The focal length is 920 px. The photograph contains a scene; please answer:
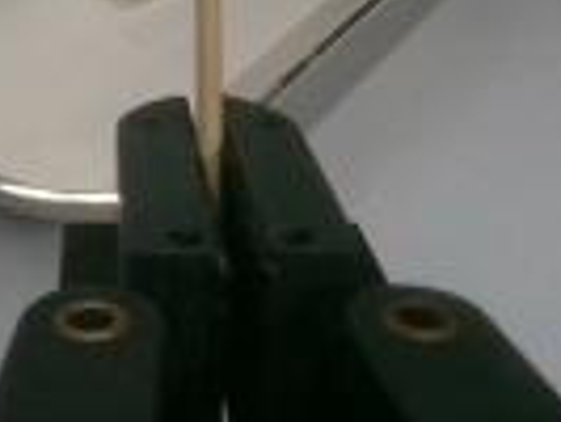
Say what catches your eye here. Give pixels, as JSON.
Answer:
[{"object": "thin wooden skewer", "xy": [208, 14]}]

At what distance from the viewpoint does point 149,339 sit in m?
0.069

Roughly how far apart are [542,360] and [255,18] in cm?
8.5

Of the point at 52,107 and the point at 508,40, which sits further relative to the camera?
the point at 508,40

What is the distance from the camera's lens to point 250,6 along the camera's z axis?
0.195 metres

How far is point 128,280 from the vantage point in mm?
77

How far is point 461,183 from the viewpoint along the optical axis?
0.188 meters

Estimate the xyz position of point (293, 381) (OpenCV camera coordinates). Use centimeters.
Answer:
(0.1, 1.4, 7.9)

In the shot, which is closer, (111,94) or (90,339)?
(90,339)

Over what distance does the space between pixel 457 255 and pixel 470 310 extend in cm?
10.4

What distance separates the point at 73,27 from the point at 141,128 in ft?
0.287

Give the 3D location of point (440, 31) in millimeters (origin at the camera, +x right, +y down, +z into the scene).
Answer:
(34, -40, 210)

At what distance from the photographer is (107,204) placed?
0.140 meters

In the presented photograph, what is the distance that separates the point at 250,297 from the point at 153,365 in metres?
0.017

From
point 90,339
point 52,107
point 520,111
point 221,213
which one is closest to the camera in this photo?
point 90,339

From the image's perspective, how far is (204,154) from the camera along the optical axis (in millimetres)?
96

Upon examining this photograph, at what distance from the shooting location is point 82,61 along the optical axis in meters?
0.173

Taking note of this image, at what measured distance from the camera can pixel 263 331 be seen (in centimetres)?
7.8
